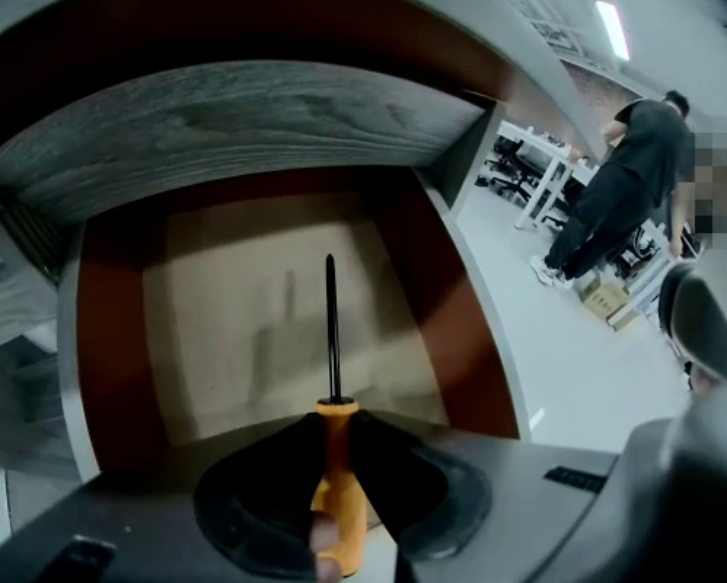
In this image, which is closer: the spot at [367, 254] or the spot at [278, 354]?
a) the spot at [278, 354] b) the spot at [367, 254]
a)

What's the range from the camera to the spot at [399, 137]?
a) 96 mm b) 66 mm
a)

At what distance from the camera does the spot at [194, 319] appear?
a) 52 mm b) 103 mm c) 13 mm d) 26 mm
b)

